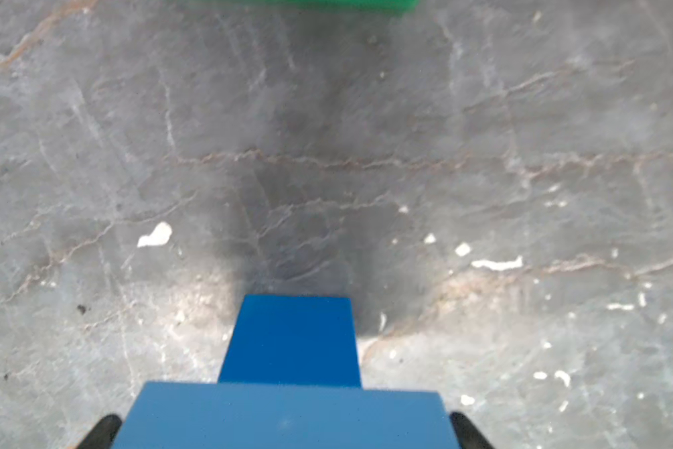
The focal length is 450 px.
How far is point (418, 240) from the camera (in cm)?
12.6
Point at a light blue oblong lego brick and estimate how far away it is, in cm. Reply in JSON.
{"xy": [284, 447], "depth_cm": 7.8}
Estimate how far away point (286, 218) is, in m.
0.13
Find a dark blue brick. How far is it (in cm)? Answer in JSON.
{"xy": [295, 342], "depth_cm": 11.3}
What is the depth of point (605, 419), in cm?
13.2
